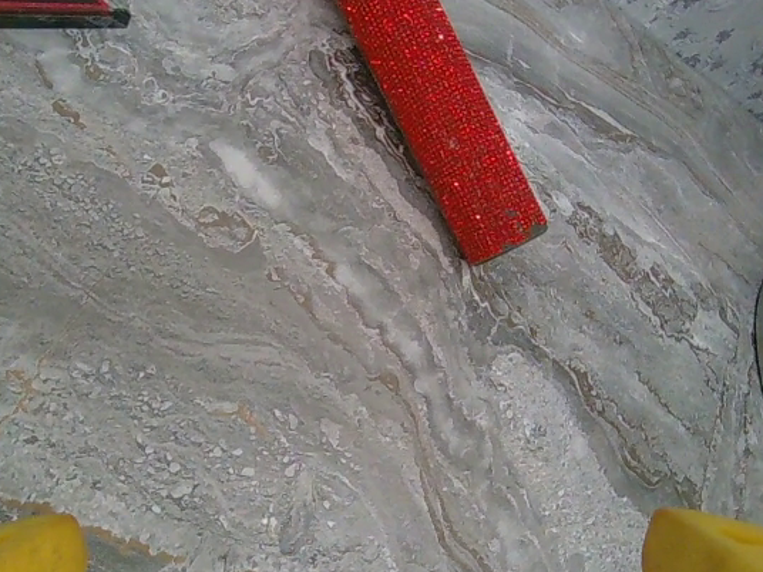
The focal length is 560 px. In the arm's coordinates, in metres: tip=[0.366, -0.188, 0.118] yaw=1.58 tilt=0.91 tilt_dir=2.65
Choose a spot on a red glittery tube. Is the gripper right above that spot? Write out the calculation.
Red glittery tube: at (410, 47)
Going straight down, the gripper lands at: (191, 531)
Offset right in the picture ≈ 0.063 m
Offset up in the picture ≈ 0.190 m
Picture right, in the arm's axes = (cos(yaw), sin(yaw)) = (cos(1.58), sin(1.58)) = (-0.009, 1.000)
Picture up, in the arm's axes = (-sin(yaw), cos(yaw)) = (-1.000, -0.009)
Move = offset right · picture right + offset up · picture up = 0.063 · (-0.009, 1.000) + 0.190 · (-1.000, -0.009) = (-0.191, 0.061) m
New position = tip + move = (0.366, -0.188) + (-0.191, 0.061) = (0.175, -0.127) m
Distance to move = √((-0.191)² + 0.061²) = 0.201 m
Lined up (within 0.02 m)? 0.201 ≥ 0.02, so no
